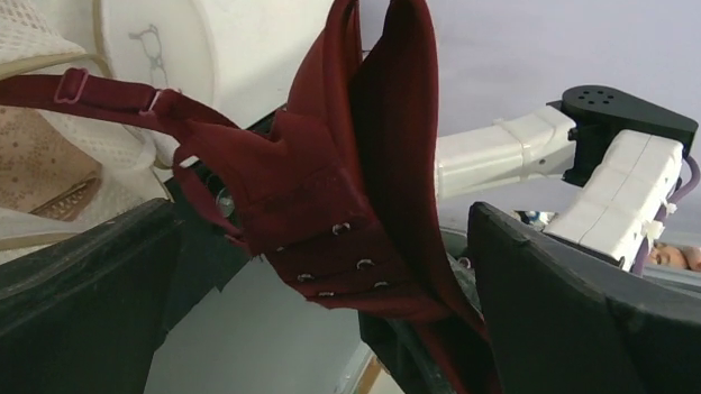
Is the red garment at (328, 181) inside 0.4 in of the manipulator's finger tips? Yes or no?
No.

